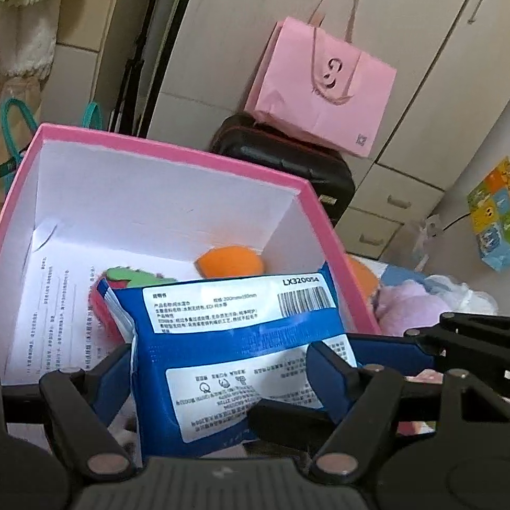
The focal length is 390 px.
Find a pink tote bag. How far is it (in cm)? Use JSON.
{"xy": [318, 89], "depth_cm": 82.1}
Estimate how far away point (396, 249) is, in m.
1.303
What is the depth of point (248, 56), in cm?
86.7
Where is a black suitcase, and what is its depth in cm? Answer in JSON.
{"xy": [246, 140], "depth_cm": 85.7}
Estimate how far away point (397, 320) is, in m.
0.339
